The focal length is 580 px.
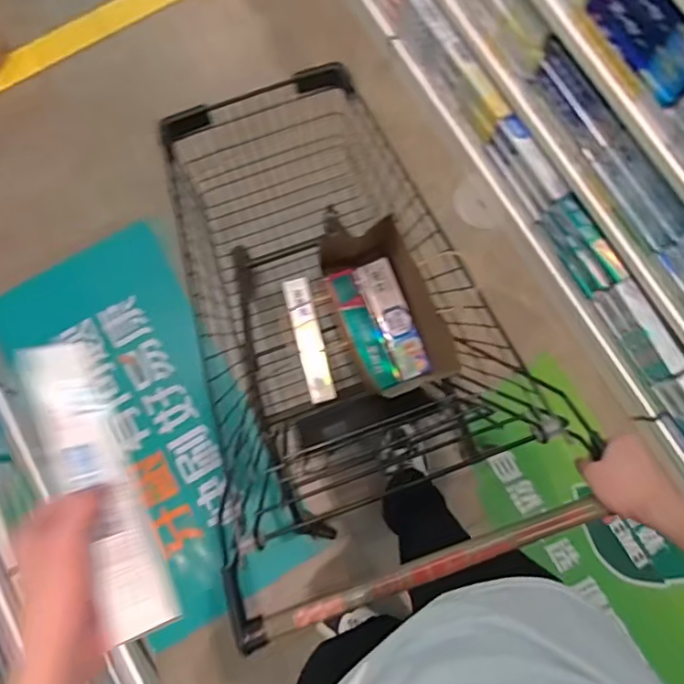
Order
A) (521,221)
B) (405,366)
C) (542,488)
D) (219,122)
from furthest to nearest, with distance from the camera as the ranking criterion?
1. (542,488)
2. (521,221)
3. (405,366)
4. (219,122)

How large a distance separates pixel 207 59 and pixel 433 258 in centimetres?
129.4

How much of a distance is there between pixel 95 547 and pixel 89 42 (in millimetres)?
1699

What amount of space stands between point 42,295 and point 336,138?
96.7cm

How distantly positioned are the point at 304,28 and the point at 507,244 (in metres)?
0.984

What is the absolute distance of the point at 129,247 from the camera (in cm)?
154.3

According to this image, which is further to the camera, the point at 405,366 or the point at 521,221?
the point at 521,221

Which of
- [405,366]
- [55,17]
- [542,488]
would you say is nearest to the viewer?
[405,366]

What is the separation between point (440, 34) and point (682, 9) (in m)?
0.696

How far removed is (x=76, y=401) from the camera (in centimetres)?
43.1

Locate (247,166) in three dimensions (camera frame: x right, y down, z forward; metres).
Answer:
(-0.182, -0.337, 1.109)

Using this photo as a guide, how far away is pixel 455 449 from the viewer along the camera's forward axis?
1.490m

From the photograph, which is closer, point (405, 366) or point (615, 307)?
point (405, 366)

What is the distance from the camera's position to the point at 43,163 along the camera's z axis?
1.638 m

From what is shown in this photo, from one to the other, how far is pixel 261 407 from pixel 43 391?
2.478ft

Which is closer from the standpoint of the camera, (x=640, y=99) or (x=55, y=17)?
(x=640, y=99)

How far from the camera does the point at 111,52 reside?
1672mm

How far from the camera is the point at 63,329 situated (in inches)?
63.05

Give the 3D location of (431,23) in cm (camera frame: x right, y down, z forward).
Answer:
(21.9, -78.2, 141.4)

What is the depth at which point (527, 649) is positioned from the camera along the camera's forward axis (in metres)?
0.483

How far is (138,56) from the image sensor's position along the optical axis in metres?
1.716

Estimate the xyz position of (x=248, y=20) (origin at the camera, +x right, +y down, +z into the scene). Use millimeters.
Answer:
(-299, -1025, 1838)

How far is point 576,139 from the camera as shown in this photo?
122.1cm
